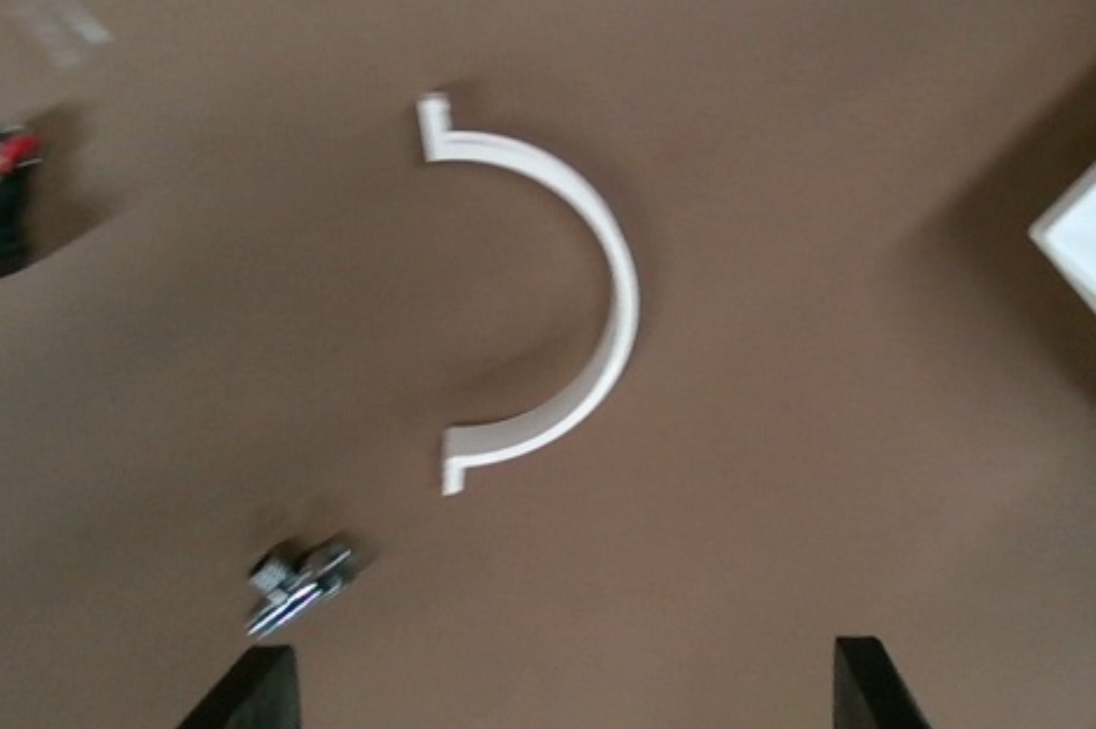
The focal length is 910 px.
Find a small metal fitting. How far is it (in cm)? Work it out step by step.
Position in the image: (290, 578)
Edges: (273, 548), (309, 605)
Apparent size = √((309 - 273)² + (605 - 548)²) = 67 px
Physical size ≈ 3.5 cm
Distance from the camera = focal length · physical size / apparent size = 910 · 3.5 / 67 = 47.5 cm
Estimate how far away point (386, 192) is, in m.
0.406
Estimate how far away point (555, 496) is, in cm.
48.2
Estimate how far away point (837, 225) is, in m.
0.447
